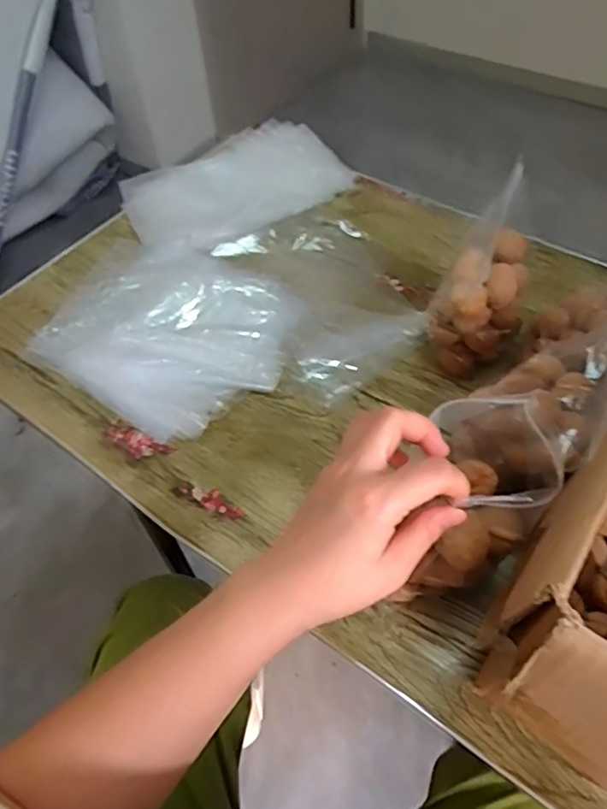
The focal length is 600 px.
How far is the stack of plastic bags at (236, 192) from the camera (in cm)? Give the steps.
Edges: (133, 230), (329, 149)
Actual span ≈ 28.4 cm
Span in the image = sqrt((329 - 133)^2 + (230 - 149)^2) = 212 px
Distance = focal length * actual span / span in the image = 600 * 28.4 / 212 = 80.4 cm
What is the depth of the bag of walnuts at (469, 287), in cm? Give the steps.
Edges: (523, 164), (428, 337)
Actual span ≈ 18.6 cm
Span in the image = sqrt((523 - 428)^2 + (337 - 164)^2) = 197 px
Distance = focal length * actual span / span in the image = 600 * 18.6 / 197 = 56.6 cm
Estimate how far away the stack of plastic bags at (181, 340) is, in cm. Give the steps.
Edges: (89, 273), (273, 389)
Actual span ≈ 24.0 cm
Span in the image = sqrt((273 - 89)^2 + (389 - 273)^2) = 218 px
Distance = focal length * actual span / span in the image = 600 * 24.0 / 218 = 66.1 cm
